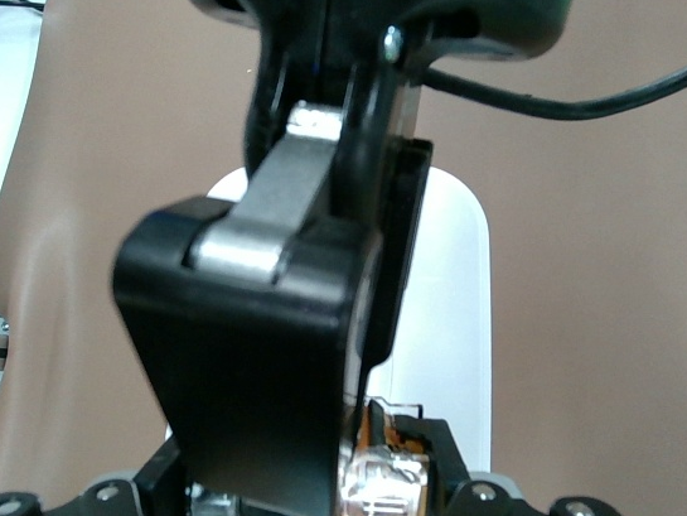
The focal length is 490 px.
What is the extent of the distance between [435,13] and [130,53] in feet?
2.13

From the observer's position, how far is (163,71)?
61.9cm

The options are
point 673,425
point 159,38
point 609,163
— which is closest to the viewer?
point 673,425

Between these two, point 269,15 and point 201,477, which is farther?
point 201,477

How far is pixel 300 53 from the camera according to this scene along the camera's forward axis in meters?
0.10

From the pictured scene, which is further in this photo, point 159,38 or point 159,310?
point 159,38

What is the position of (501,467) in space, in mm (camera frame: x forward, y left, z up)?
(472, -155, -206)

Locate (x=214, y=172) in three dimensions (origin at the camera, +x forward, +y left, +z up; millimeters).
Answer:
(579, 152, 101)

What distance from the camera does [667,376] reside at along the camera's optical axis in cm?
47.7

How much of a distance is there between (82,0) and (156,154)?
26.1 centimetres

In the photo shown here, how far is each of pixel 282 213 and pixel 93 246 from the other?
1.829ft

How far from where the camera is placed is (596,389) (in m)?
0.48

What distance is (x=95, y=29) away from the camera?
25.39 inches

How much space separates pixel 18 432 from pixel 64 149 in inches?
13.17

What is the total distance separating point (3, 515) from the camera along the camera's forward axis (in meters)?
0.10

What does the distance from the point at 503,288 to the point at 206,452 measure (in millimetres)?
450

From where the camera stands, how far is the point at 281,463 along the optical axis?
106 millimetres

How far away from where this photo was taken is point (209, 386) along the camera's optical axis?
93 mm

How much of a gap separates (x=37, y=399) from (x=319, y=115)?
57.2 cm

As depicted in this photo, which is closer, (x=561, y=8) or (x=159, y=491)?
(x=561, y=8)

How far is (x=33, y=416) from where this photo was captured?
526 millimetres

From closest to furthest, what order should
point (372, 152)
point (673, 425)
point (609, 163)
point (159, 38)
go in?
point (372, 152) < point (673, 425) < point (609, 163) < point (159, 38)

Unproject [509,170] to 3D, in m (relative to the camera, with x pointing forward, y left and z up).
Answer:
(0.543, -0.185, 0.096)
